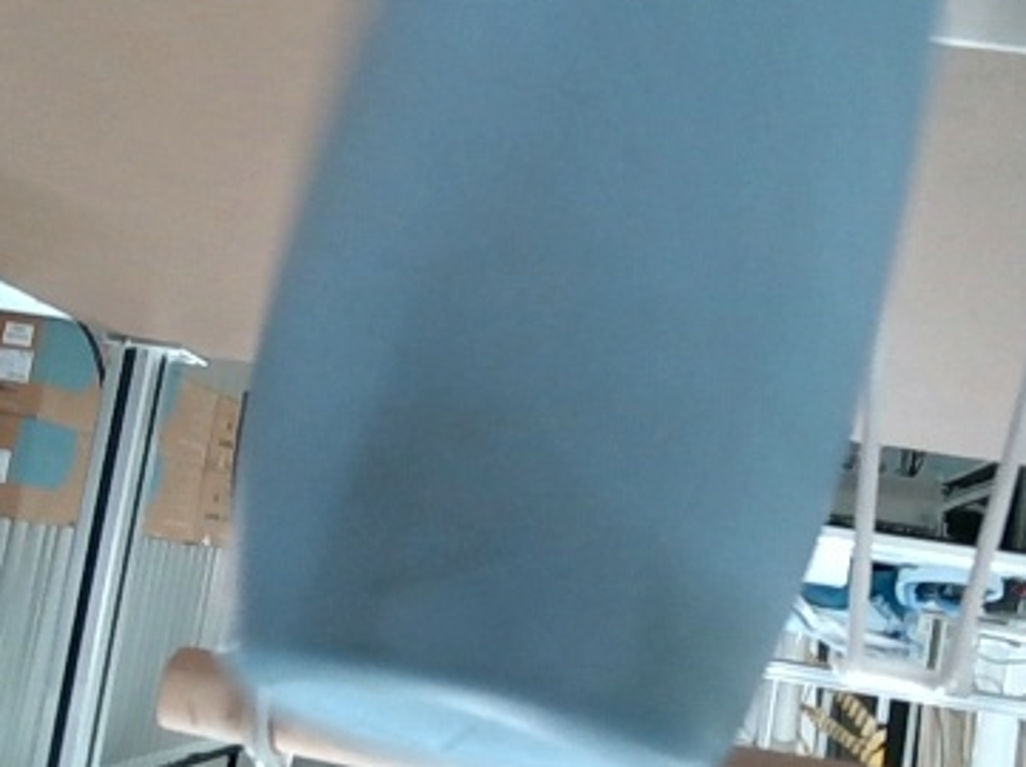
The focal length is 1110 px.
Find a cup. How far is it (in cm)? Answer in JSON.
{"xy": [589, 319], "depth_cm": 12.1}
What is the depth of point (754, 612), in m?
0.13
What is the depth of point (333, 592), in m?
0.12
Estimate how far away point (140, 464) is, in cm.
91.7
